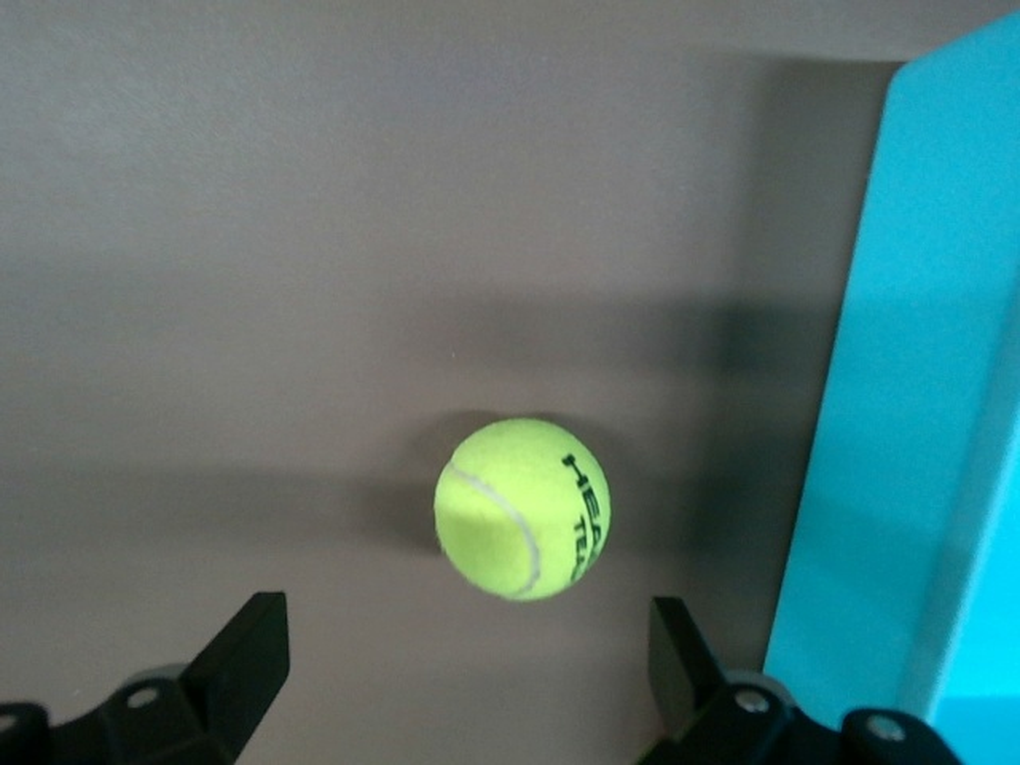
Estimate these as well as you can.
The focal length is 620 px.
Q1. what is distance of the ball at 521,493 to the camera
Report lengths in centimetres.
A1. ~19.5 cm

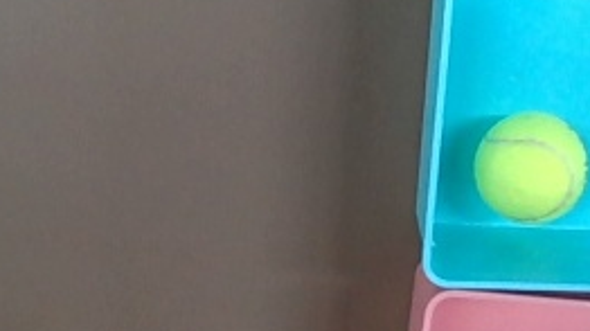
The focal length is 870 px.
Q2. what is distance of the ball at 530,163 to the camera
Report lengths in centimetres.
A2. ~49.6 cm

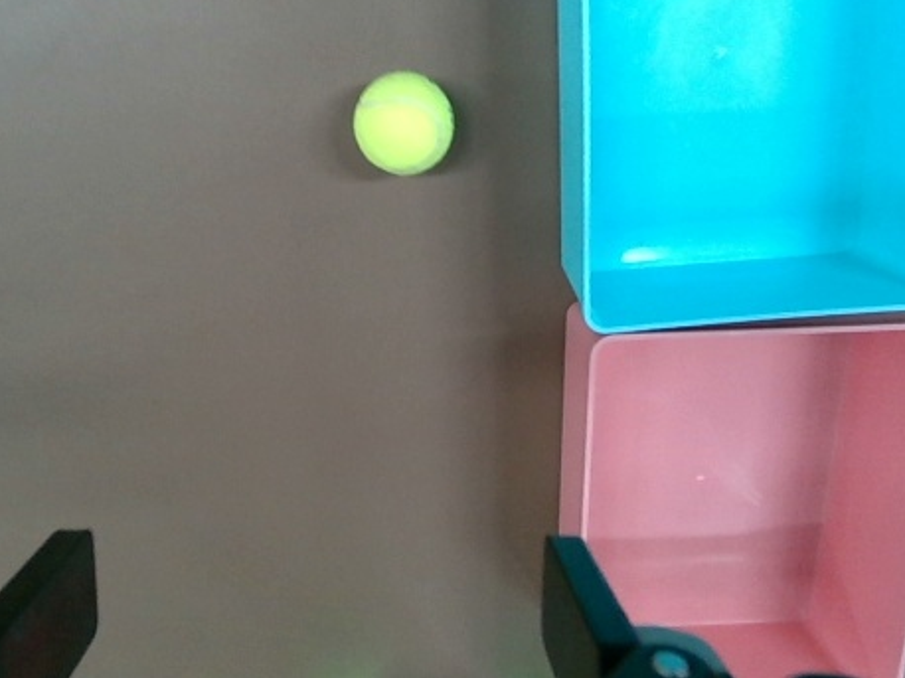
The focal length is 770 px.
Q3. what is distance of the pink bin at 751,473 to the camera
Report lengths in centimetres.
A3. ~61.6 cm

